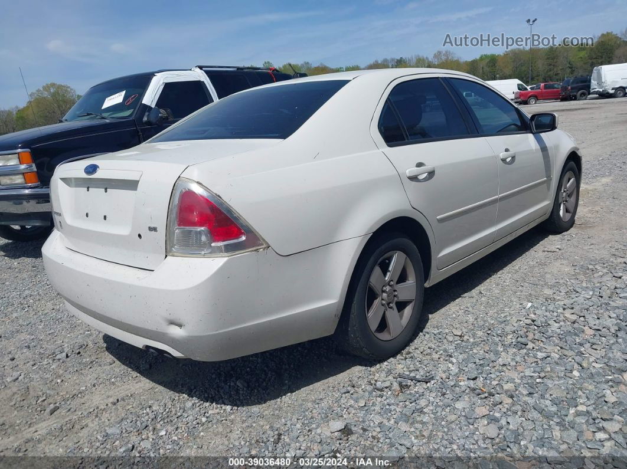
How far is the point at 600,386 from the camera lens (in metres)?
2.51

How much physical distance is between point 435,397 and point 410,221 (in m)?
1.02

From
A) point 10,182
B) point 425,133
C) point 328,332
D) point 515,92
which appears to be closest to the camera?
point 328,332

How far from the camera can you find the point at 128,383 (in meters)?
2.94

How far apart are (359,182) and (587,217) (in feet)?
13.3

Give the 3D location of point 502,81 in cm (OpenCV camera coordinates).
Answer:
(1499, -1216, 3956)

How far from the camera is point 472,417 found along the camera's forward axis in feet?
7.84

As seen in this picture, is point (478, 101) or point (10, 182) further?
point (10, 182)

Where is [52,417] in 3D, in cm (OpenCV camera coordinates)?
(-139, 97, 266)

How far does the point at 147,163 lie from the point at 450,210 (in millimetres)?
1926

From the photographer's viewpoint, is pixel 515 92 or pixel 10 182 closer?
pixel 10 182

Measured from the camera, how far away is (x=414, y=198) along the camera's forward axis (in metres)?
2.96

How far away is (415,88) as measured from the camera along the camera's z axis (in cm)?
344

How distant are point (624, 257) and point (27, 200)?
562 centimetres

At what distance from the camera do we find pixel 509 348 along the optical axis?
2.95 metres

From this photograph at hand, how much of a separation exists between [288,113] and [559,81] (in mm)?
80248

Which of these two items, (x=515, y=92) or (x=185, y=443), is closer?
(x=185, y=443)

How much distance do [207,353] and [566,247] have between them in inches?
147

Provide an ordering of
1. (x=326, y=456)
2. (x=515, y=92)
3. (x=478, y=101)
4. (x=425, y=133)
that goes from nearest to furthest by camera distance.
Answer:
(x=326, y=456) < (x=425, y=133) < (x=478, y=101) < (x=515, y=92)

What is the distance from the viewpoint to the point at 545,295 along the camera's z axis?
11.9 ft

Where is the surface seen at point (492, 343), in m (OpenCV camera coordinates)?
(1.08, 0.66, 3.02)

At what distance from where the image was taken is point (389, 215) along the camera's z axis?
2.77 m

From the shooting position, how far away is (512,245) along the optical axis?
4.96 metres
